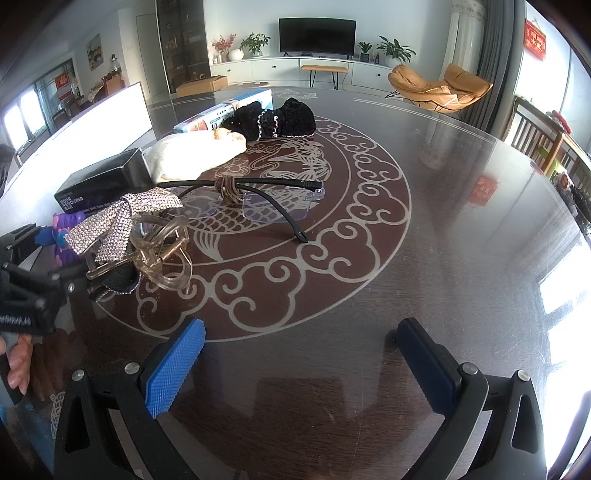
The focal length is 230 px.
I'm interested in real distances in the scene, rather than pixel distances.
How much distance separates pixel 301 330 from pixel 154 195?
0.411ft

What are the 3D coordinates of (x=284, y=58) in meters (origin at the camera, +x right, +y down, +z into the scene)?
(-0.176, -2.329, 1.963)

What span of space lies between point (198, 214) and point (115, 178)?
7.9 centimetres

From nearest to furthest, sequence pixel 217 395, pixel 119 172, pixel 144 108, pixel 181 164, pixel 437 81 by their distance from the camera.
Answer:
1. pixel 217 395
2. pixel 119 172
3. pixel 181 164
4. pixel 144 108
5. pixel 437 81

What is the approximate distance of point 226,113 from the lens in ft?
0.706

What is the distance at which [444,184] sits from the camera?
0.200 m

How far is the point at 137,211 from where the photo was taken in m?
0.108

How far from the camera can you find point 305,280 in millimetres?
136

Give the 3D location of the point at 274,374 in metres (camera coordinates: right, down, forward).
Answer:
(-0.013, 0.062, 0.103)

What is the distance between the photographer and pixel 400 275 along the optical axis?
0.137 metres

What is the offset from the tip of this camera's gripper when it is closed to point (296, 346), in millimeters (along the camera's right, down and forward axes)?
(-2, 13, -17)

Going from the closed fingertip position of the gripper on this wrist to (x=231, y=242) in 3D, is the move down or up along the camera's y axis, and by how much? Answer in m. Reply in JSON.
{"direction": "up", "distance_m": 0.044}

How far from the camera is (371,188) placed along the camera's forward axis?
188 mm

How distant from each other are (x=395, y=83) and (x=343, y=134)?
6.035 ft

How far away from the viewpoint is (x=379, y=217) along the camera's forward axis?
0.167m

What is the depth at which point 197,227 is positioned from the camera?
0.162 m

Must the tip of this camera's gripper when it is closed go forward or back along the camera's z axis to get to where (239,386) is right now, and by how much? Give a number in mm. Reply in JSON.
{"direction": "back", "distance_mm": 31}

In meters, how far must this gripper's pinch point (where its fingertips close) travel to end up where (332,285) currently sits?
0.025

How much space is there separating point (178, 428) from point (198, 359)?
45mm

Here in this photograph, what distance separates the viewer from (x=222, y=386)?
98 mm

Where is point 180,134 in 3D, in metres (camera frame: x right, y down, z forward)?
(-0.116, -0.116, 0.177)

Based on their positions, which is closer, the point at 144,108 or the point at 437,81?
the point at 144,108

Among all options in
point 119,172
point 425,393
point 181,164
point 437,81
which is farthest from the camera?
point 437,81

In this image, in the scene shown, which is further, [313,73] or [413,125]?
[313,73]

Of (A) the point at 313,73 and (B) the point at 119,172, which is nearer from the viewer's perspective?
(B) the point at 119,172

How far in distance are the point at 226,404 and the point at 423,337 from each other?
0.101m

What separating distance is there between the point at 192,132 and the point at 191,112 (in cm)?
24.6
